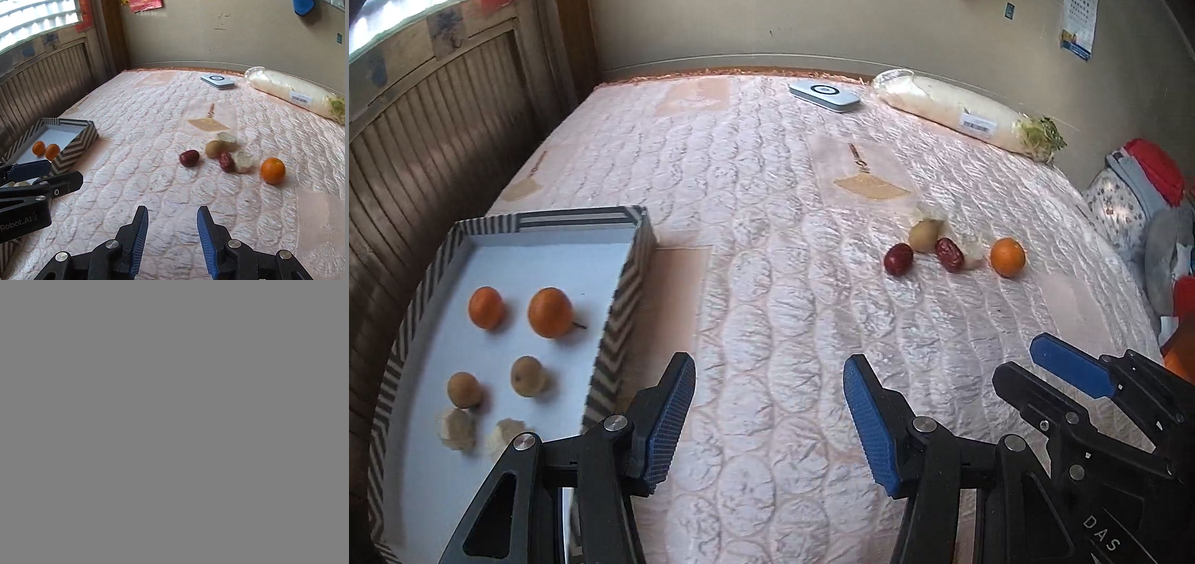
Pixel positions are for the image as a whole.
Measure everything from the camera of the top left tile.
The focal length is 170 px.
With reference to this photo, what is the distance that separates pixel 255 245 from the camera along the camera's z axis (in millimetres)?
133

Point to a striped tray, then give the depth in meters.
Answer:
(76, 144), 0.254 meters

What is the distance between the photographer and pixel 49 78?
474 millimetres

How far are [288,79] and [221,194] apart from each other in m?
0.348

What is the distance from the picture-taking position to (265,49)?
1.919ft

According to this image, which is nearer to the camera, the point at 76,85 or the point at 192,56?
the point at 76,85

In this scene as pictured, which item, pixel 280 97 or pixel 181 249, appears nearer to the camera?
pixel 181 249

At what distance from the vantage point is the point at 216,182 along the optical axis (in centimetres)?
20.3

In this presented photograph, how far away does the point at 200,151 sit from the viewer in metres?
0.248

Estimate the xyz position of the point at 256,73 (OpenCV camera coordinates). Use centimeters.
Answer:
(21.4, -17.9, 38.8)

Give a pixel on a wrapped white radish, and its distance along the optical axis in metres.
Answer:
(299,95), 0.318 metres

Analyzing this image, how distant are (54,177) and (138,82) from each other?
0.464m

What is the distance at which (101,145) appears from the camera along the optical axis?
0.285 metres

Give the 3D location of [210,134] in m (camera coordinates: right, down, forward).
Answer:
(0.062, -0.009, 0.279)

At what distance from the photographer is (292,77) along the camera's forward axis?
1.097 feet

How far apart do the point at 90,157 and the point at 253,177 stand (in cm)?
25.2

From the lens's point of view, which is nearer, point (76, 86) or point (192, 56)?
point (76, 86)

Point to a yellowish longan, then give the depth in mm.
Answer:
(213,148), 224 mm

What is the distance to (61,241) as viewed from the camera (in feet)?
0.491

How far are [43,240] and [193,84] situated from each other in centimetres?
48.0
